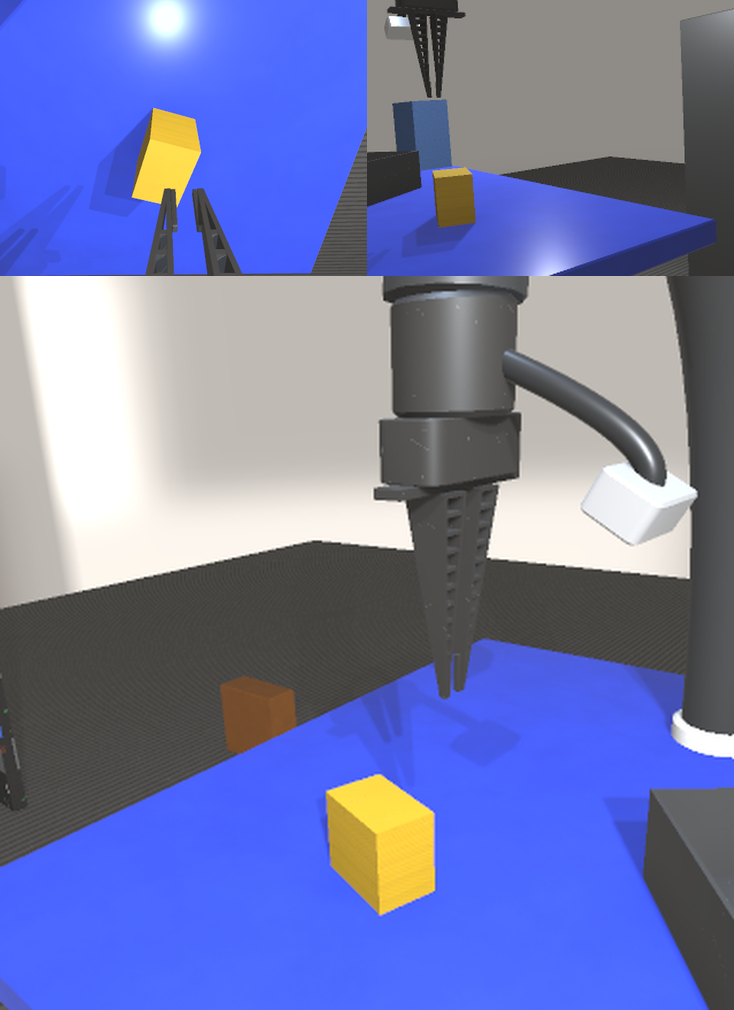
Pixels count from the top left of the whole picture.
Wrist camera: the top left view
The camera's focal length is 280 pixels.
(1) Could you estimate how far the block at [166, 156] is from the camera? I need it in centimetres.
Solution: Close to 25.7 cm.
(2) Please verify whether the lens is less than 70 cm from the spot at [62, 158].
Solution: yes
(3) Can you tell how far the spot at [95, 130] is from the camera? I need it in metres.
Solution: 0.313 m.
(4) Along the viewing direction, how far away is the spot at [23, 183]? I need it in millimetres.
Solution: I'd estimate 347 mm.
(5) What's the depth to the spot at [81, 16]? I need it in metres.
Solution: It's roughly 0.252 m from the lens.
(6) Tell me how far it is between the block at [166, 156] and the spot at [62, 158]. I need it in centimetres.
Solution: About 15.0 cm.
